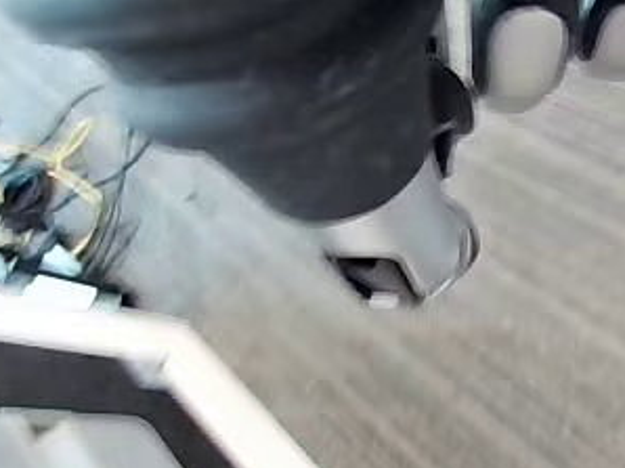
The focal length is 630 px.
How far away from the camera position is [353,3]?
0.065 metres

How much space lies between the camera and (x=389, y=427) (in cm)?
68.4

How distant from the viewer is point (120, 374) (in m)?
0.935

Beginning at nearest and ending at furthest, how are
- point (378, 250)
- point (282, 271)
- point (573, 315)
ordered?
point (378, 250), point (573, 315), point (282, 271)

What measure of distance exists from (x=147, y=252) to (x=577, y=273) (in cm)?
65.9

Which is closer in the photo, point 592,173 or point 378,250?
point 378,250

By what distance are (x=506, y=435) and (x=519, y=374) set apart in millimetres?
61

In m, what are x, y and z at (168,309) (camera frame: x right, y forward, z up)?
(-0.197, 0.949, -0.107)

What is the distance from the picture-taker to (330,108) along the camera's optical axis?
0.072 m

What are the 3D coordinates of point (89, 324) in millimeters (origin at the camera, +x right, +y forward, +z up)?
(-295, 927, -122)

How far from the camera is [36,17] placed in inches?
2.60

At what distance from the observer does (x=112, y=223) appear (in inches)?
43.38

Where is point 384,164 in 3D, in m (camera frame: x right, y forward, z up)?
(0.009, 0.081, 0.009)

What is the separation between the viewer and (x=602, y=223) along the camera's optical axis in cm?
60.7

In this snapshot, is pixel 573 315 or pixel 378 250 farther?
pixel 573 315

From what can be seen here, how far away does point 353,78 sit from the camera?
0.070 meters

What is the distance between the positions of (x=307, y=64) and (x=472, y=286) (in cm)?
63.7

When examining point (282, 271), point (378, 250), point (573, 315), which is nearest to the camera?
point (378, 250)

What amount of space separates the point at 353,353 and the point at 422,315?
3.79 inches

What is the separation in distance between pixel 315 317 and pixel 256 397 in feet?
0.400

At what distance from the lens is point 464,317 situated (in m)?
0.669

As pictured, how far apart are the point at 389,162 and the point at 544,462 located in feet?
1.908
